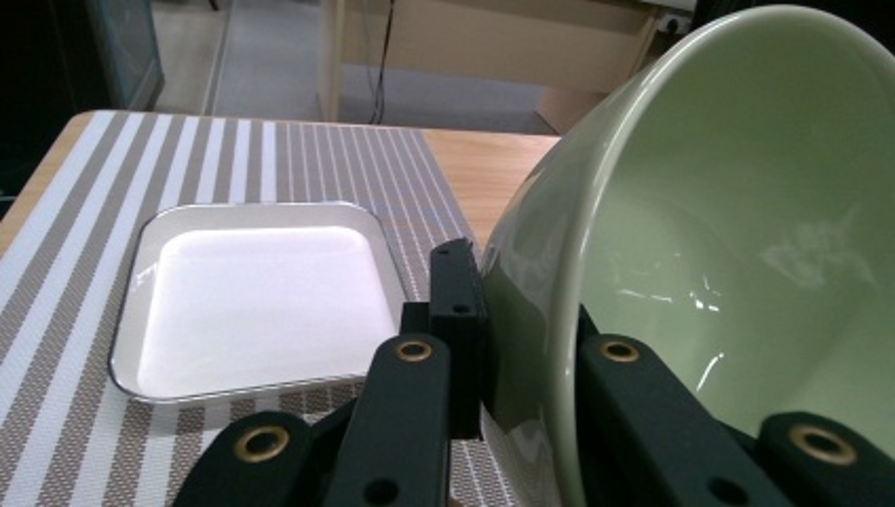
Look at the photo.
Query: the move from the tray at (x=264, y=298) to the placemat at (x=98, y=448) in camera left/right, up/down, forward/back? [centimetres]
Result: 4.1 centimeters to the left; 5.7 centimeters down; 8.2 centimeters back
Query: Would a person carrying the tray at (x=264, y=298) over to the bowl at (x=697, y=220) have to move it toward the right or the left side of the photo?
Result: Right
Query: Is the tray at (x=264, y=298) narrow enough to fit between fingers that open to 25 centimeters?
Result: Yes
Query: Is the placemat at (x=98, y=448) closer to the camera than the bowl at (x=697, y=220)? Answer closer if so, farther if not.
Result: Farther
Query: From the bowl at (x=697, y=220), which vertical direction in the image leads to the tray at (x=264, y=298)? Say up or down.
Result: Down
